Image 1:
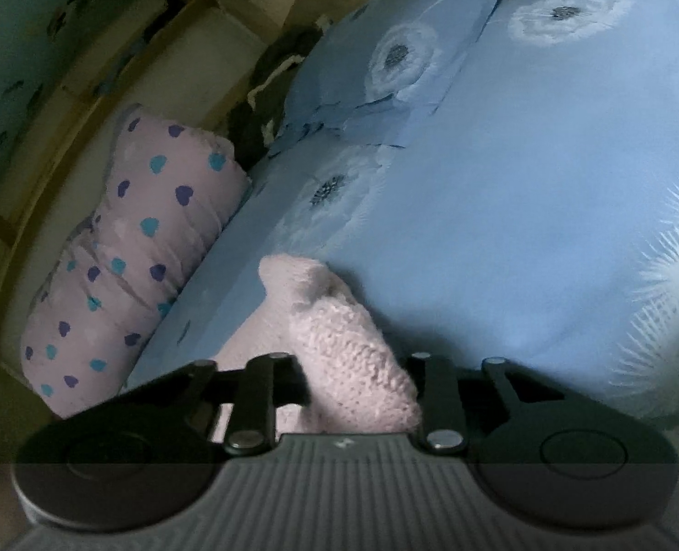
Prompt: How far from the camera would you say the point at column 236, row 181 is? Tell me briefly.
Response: Close to 740 mm.

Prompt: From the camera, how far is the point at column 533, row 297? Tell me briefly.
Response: Maybe 115 mm.

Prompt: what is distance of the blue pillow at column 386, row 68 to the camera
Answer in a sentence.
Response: The blue pillow at column 386, row 68 sits about 327 mm away.

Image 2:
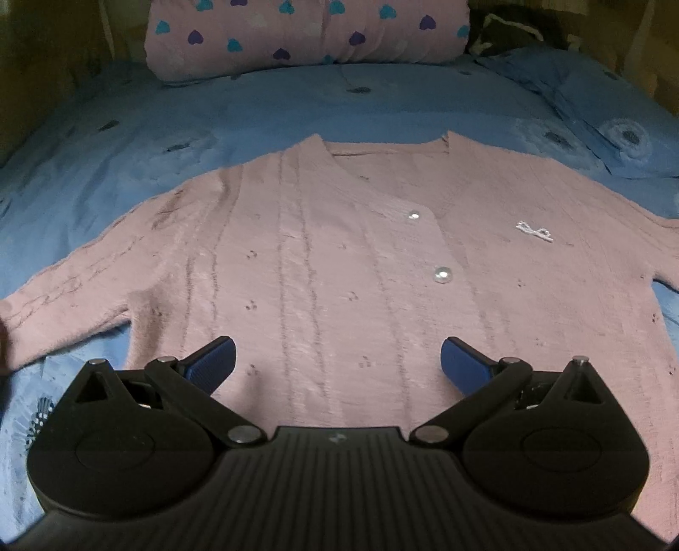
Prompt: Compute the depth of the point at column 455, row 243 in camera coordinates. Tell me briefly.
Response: Estimated at 246 mm.

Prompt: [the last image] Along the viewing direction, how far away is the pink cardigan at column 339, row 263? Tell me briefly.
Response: The depth is 238 mm.

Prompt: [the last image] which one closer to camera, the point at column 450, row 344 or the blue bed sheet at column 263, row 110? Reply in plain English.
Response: The point at column 450, row 344, by the look of it.

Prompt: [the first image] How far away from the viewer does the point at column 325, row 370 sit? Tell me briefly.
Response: That's 99 mm.

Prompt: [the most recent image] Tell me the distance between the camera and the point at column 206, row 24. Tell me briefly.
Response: It's about 548 mm away.

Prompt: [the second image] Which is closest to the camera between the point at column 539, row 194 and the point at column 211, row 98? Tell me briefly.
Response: The point at column 539, row 194 is nearer the lens.

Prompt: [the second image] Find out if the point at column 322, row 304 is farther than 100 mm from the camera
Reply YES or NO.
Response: YES

